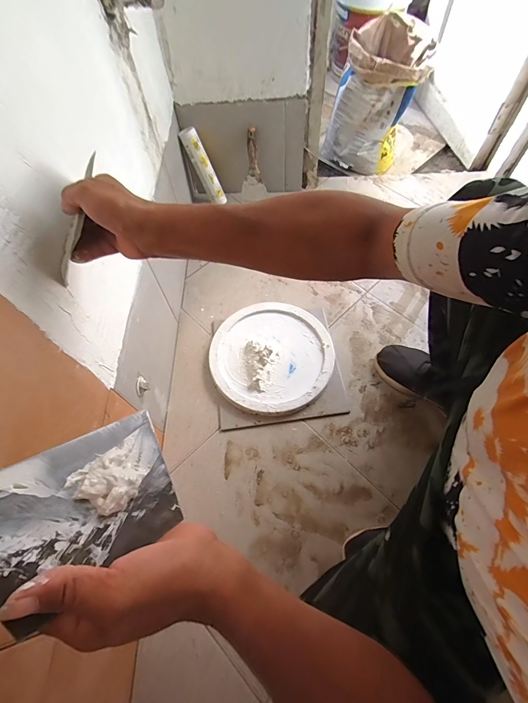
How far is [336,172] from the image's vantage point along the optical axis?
51.38 inches

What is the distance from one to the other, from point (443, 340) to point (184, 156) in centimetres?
91.9

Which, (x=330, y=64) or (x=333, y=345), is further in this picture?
(x=330, y=64)

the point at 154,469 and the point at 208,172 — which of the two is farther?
the point at 208,172

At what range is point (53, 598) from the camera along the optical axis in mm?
192

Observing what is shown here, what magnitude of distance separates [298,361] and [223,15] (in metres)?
0.842

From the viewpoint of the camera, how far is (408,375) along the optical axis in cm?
75.9

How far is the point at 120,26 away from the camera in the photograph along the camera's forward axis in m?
0.604

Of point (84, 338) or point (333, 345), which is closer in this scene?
point (84, 338)

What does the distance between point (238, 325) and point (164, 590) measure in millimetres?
716

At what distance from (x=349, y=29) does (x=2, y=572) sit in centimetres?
216.4

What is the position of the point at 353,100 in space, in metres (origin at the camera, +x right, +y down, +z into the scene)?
(0.294, -0.822, 1.112)

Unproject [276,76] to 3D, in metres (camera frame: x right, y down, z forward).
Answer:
(0.035, -0.731, 0.909)

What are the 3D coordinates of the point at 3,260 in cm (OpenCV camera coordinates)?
(-24.8, -8.7, 32.9)

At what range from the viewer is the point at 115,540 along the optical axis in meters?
0.239

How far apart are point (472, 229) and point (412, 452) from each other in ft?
1.982

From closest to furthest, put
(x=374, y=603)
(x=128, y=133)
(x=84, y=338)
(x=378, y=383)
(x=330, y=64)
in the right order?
(x=374, y=603) → (x=84, y=338) → (x=128, y=133) → (x=378, y=383) → (x=330, y=64)

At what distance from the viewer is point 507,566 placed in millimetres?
222

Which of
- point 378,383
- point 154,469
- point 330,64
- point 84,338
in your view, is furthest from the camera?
point 330,64

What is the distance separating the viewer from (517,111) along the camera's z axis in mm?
1151

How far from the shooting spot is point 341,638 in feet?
0.808

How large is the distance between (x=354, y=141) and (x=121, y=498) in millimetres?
1369

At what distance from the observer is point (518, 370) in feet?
0.792
